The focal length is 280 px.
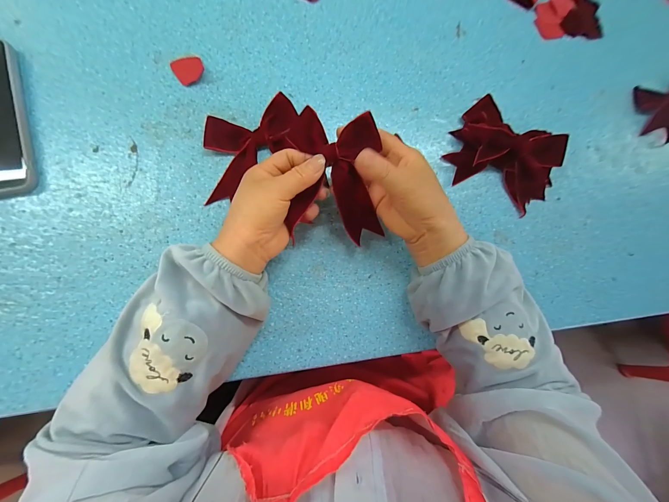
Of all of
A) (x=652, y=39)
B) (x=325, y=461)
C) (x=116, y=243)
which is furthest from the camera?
(x=652, y=39)

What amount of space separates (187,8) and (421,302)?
0.44 metres

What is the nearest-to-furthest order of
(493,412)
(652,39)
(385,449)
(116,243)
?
(385,449)
(493,412)
(116,243)
(652,39)

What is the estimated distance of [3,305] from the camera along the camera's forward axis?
0.28m

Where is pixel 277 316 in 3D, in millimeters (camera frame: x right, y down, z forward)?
(-64, 73, 316)

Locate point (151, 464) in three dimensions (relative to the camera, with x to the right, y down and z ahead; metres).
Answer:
(-0.141, 0.165, 0.218)

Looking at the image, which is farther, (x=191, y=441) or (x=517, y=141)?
(x=517, y=141)

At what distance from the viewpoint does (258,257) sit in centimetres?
26.0

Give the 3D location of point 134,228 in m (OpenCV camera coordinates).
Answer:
(-0.217, -0.025, 0.306)

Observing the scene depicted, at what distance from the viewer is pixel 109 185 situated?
0.31 m

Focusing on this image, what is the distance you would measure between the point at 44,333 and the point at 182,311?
18.6cm

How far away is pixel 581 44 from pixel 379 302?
18.72 inches

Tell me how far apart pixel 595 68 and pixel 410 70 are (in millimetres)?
280

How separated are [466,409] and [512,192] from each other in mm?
270

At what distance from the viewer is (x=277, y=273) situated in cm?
32.1

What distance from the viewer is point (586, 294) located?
367mm

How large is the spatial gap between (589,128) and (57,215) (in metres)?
0.67

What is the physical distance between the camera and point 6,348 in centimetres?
28.0

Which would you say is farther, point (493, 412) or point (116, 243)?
point (116, 243)

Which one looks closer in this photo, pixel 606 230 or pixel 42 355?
pixel 42 355

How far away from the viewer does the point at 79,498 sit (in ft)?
0.61

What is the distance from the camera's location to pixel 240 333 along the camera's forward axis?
260 millimetres

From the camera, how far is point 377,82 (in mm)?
363
